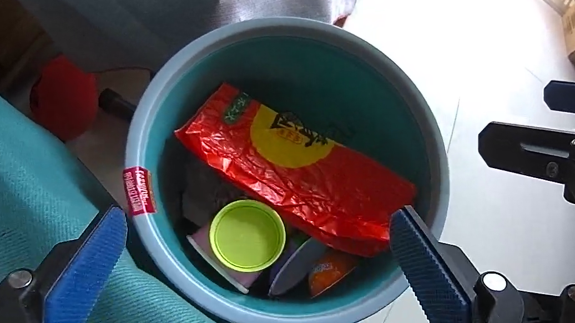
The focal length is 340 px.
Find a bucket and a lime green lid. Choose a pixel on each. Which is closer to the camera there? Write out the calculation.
Bucket: pixel (309, 68), depth ~ 30.5 cm
Lime green lid: pixel (248, 236), depth ~ 25.0 cm
Compare the depths: 25.0 < 30.5
Closer: lime green lid
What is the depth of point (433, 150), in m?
0.238
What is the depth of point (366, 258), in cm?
23.6
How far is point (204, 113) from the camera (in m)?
0.284
